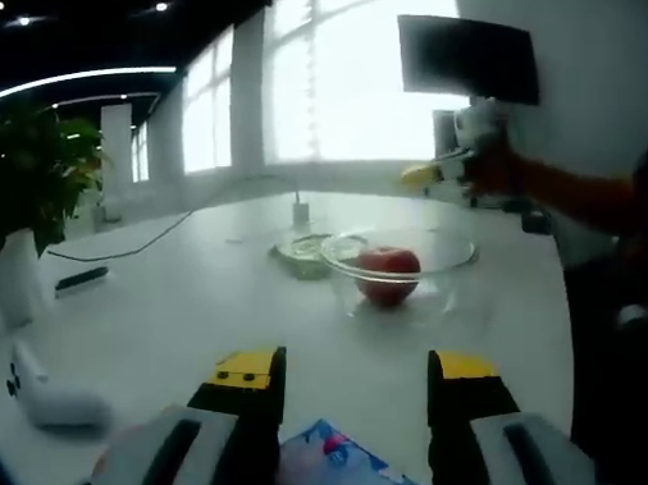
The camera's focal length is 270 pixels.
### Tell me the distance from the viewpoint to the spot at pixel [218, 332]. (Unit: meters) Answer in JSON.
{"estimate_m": 0.254}

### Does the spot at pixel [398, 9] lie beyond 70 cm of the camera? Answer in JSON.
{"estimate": true}

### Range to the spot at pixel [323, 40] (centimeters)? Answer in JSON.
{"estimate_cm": 172.7}

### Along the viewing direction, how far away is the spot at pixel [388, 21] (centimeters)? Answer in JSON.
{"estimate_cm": 134.4}

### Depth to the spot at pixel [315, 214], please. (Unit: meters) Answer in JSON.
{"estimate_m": 0.851}

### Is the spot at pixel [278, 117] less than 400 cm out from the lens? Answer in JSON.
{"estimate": true}

